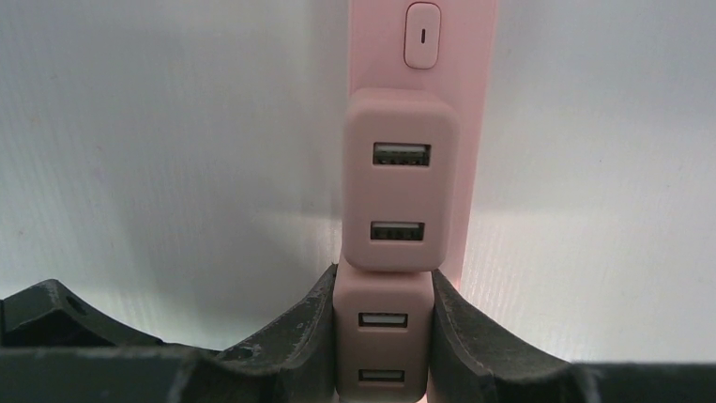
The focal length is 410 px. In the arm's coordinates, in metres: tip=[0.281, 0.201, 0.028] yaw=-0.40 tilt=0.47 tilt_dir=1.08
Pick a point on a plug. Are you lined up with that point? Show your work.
Plug: at (382, 338)
Going straight down, the gripper lands at: (384, 271)
Gap right in the image ≈ -0.002 m
Gap up in the image ≈ 0.007 m (measured parallel to the ground, though from here the point appears below the landing spot)
Image right, in the arm's axes = (cos(yaw), sin(yaw)) = (cos(-0.40), sin(-0.40)) = (0.921, -0.389)
Image up, in the arm's axes = (-sin(yaw), cos(yaw)) = (0.389, 0.921)
Move = gap right × image right + gap up × image up = -0.002 × (0.921, -0.389) + 0.007 × (0.389, 0.921) = (0.001, 0.007) m
Target = tip + move = (0.281, 0.201) + (0.001, 0.007) = (0.282, 0.208) m
Distance to move = √(0.001² + 0.007²) = 0.007 m
Lined up (within 0.02 m)? 0.007 < 0.02, so yes
